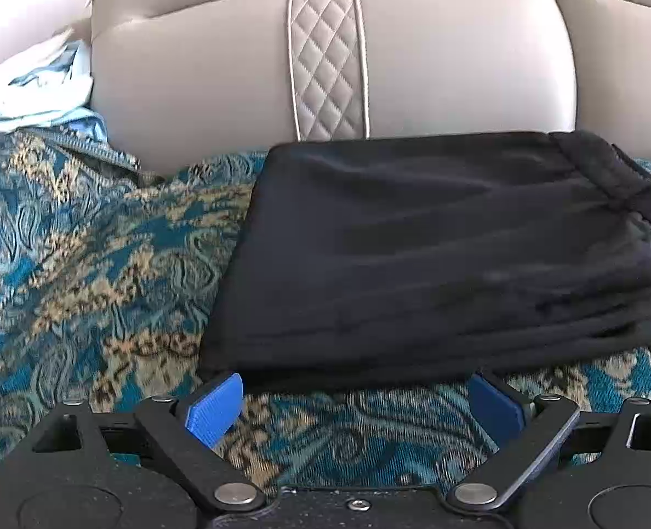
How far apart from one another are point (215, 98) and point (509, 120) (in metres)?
0.368

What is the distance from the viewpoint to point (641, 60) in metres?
0.399

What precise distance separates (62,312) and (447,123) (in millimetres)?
447

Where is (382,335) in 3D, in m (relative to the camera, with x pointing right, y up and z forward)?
(0.024, -0.030, 0.171)

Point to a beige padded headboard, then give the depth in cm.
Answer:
[415,61], 43.5 cm

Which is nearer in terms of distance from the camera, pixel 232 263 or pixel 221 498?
pixel 221 498

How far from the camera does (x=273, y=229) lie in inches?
10.28

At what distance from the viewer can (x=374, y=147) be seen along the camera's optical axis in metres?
0.345

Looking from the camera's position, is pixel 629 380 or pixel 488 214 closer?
pixel 629 380

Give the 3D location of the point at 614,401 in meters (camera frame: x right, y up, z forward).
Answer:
(0.131, -0.062, 0.145)

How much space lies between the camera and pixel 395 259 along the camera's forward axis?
0.215 meters

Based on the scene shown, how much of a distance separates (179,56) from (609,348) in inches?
21.55

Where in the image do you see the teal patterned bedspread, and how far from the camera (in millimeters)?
(58,271), 343 millimeters

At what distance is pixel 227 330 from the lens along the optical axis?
180 millimetres

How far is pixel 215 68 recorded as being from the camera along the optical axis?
0.460 m

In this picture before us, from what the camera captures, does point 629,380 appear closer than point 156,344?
Yes

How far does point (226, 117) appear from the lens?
0.476 metres

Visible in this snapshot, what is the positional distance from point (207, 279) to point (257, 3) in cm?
38.6

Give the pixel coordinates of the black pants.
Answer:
[447, 248]

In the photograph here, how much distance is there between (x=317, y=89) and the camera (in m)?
0.452
